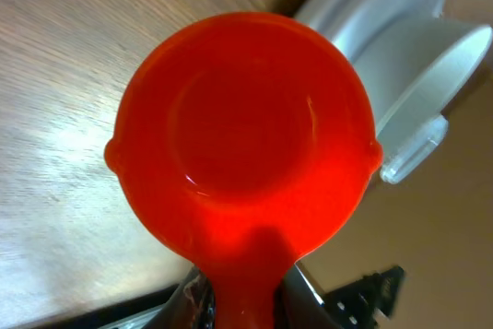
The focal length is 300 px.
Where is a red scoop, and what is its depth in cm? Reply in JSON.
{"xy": [200, 166], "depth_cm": 9.7}
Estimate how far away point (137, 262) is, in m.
0.303
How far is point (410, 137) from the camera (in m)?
0.268
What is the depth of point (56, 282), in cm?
24.0
